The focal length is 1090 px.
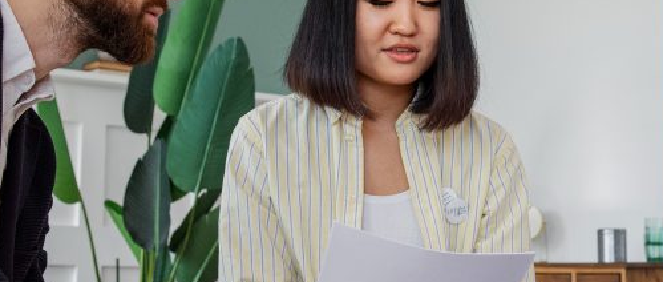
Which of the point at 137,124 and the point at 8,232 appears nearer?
the point at 8,232

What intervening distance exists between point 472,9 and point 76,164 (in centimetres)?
219

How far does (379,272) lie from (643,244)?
3.36 meters

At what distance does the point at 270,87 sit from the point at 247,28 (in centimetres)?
29

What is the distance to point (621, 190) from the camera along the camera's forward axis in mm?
4508

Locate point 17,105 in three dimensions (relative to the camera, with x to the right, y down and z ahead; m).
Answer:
(-0.37, -0.04, 1.32)

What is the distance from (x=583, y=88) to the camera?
476cm

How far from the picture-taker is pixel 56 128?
3.53m

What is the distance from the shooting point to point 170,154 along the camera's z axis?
353cm

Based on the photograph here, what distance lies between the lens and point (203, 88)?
3.49 meters

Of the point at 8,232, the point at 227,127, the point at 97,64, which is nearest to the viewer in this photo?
the point at 8,232

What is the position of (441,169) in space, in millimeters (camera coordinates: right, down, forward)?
(167, 43, 1650)

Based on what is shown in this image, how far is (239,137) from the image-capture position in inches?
64.2

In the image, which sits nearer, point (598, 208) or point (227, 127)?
point (227, 127)

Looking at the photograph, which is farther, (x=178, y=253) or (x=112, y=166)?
(x=112, y=166)

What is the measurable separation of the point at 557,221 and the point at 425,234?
333 centimetres

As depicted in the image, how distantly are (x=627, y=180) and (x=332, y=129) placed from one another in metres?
3.09

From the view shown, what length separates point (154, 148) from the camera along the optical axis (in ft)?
11.7

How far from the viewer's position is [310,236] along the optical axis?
5.23 ft

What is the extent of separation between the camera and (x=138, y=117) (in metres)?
3.71

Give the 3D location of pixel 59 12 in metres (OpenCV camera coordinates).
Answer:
(-0.32, -0.15, 1.31)

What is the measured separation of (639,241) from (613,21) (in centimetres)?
95

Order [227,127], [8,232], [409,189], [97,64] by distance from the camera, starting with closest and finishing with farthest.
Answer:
[8,232] → [409,189] → [227,127] → [97,64]
